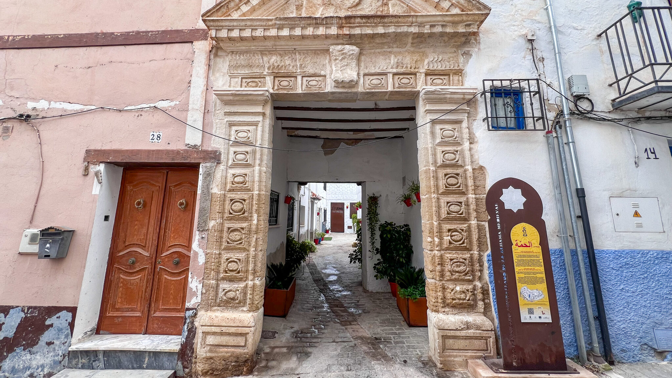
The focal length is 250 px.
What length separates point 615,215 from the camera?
8.80ft

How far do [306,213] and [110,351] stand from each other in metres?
10.3

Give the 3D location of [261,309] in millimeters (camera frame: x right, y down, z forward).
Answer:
(-820, 1334, 2777)

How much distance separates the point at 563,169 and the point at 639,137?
103 centimetres

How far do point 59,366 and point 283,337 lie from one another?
2220 millimetres

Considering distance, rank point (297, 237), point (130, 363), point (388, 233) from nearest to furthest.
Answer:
point (130, 363), point (388, 233), point (297, 237)

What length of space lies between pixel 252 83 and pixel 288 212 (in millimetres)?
4376

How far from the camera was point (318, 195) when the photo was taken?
53.8 ft

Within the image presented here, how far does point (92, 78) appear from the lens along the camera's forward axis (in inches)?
121

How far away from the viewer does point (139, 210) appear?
10.0 feet

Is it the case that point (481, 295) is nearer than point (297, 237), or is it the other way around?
point (481, 295)

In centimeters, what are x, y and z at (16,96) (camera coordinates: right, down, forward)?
(-388, -112, 306)

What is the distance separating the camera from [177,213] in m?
3.04

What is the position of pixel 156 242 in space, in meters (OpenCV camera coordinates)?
(-2.12, 0.63, 2.97)

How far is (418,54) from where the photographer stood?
9.86ft

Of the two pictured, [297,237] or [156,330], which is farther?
[297,237]

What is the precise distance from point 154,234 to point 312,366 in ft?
7.67

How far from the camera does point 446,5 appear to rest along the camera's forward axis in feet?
9.57

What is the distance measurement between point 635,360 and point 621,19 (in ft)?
11.5

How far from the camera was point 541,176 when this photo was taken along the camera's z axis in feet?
8.99

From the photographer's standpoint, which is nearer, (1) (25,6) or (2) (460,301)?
(2) (460,301)

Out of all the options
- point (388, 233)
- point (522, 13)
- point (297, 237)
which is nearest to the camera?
point (522, 13)

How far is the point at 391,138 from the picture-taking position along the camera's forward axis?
577cm
